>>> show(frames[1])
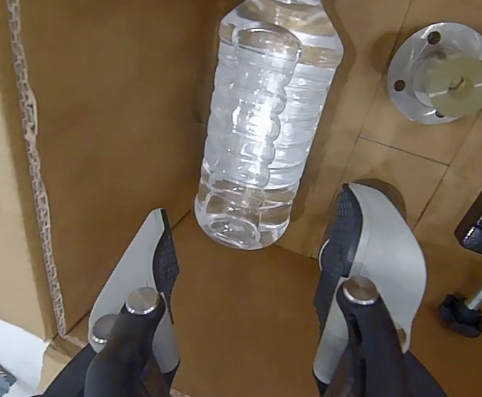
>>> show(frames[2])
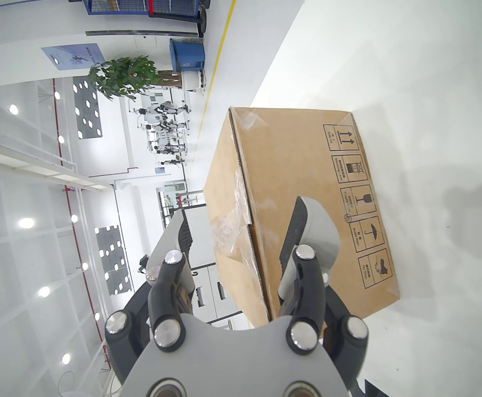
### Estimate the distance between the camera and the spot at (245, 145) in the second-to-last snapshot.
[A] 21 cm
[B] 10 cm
A

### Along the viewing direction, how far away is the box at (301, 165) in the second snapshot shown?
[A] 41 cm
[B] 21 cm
B

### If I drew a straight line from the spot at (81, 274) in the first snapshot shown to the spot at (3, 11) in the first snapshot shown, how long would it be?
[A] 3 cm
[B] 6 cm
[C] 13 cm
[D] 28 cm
C

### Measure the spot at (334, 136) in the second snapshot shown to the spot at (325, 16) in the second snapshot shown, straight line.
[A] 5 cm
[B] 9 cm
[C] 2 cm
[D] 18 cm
D

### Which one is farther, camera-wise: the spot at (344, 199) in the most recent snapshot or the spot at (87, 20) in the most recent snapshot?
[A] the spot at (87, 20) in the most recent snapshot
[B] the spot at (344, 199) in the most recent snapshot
A

